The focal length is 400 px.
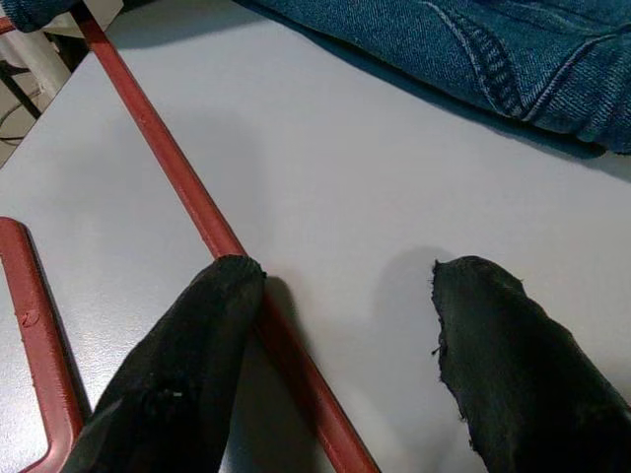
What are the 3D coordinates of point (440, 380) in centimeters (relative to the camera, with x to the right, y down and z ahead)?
(3.0, 3.6, 9.5)

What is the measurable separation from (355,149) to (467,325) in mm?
76

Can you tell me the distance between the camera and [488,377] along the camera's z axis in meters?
0.07

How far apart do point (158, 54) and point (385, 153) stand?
110 mm

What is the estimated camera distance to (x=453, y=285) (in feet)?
0.30

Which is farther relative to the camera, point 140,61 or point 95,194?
point 140,61

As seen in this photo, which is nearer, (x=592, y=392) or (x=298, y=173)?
(x=592, y=392)

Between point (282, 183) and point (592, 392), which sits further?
point (282, 183)

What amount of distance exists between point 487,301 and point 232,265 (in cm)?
5.5

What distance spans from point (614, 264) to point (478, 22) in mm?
85

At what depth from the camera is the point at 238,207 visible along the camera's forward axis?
0.12m

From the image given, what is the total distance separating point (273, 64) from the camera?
0.533ft

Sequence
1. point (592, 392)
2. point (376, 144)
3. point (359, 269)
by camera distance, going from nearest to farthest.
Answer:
point (592, 392), point (359, 269), point (376, 144)

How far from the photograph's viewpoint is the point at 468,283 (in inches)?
3.35

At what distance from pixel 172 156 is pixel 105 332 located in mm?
62

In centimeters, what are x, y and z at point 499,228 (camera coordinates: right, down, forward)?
(5.6, -0.2, 11.9)

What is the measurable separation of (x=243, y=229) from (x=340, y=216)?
0.03m

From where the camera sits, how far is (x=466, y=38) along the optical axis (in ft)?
0.41

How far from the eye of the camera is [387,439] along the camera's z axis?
8.8 centimetres

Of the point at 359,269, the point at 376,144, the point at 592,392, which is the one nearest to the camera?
the point at 592,392

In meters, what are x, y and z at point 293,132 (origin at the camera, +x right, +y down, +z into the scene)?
(-0.008, -0.036, 0.140)

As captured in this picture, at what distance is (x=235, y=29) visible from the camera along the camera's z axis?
0.17 metres

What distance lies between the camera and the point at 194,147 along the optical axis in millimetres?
137
